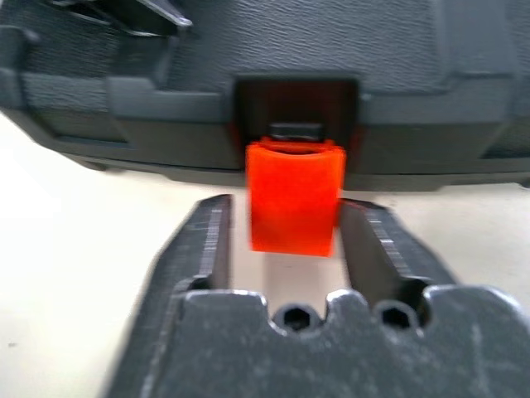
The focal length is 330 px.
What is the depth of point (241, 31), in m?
0.094
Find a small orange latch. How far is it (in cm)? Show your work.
Position in the image: (294, 195)
Edges: (247, 193), (338, 199)
Size in pixels = √((338 − 247)² + (199 − 193)²) = 91 px
True size ≈ 2.9 cm
Distance from the camera = focal length × true size ÷ size in pixels = 330 × 2.9 ÷ 91 = 10.5 cm
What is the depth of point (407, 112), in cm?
8.4
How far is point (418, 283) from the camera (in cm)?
6.5
